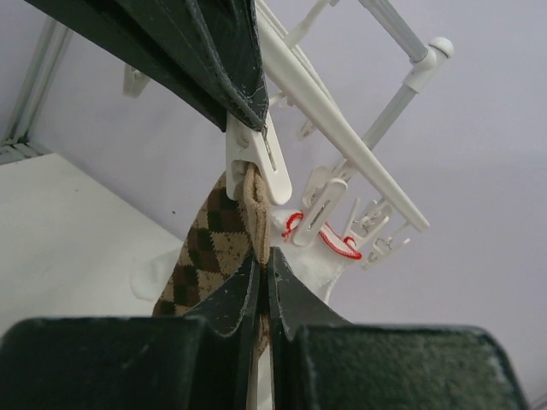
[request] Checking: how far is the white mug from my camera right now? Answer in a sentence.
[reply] I don't see any white mug in this image.
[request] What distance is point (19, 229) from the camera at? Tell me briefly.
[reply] Approximately 478 mm.
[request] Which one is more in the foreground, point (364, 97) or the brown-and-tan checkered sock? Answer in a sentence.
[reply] The brown-and-tan checkered sock sits closer.
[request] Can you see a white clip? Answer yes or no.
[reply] yes
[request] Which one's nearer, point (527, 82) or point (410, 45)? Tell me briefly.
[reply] Looks like point (410, 45).
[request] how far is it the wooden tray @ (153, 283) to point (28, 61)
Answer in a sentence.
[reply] There isn't a wooden tray in this view.
